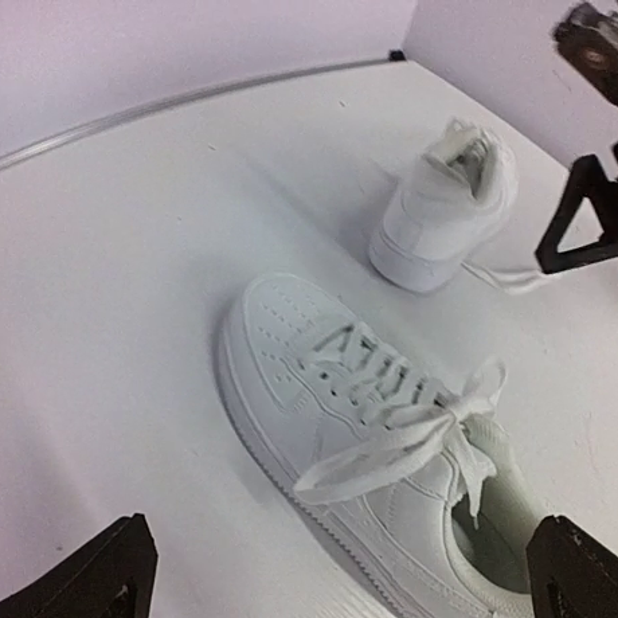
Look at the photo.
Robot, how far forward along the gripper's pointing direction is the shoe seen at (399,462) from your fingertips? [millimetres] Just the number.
92
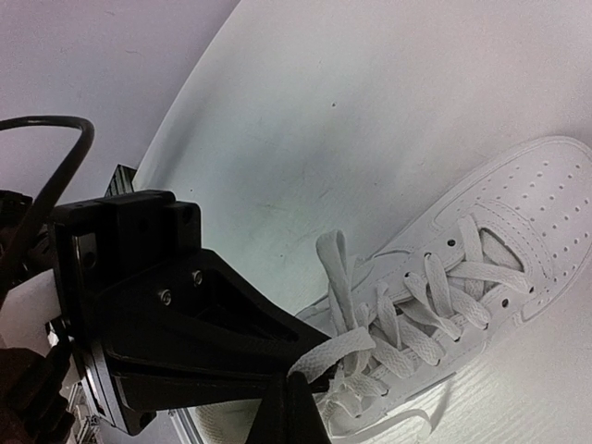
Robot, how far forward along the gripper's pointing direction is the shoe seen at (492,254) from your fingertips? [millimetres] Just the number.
42
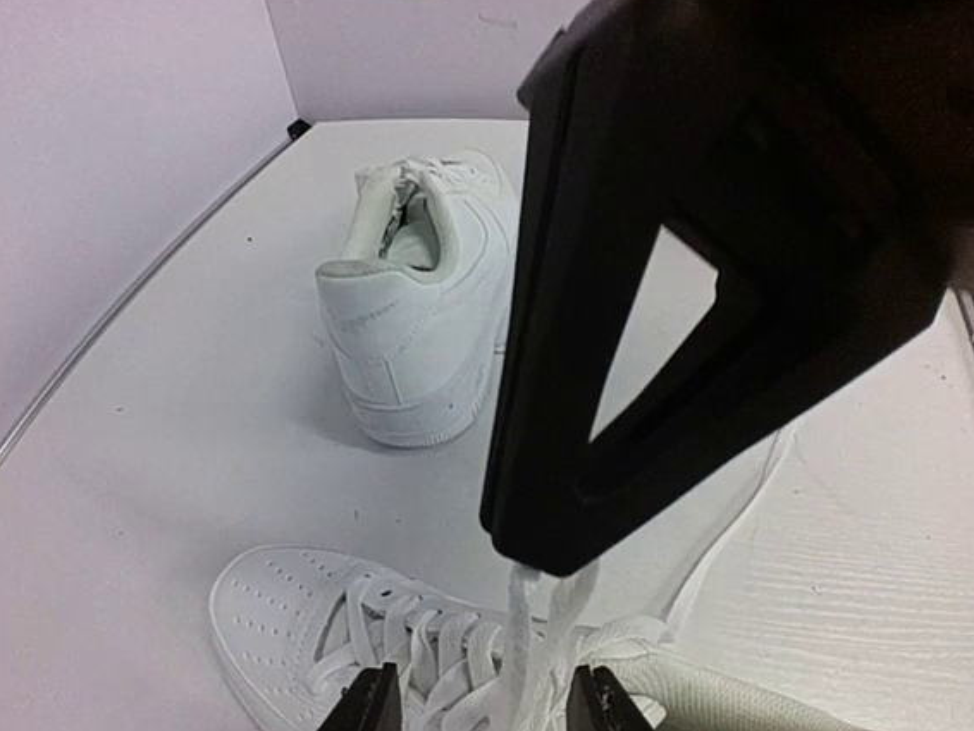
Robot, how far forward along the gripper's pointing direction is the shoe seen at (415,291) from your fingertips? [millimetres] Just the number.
193
